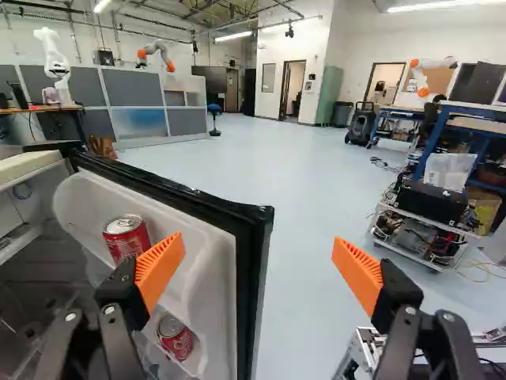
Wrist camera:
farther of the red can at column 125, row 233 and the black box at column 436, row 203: the black box
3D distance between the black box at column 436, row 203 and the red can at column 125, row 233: 144.1 cm
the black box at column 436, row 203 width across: 19.5 cm
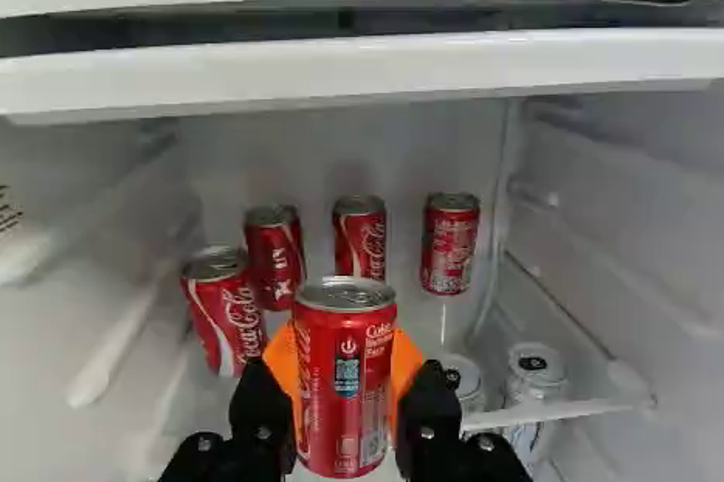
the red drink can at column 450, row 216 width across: 5.4 cm
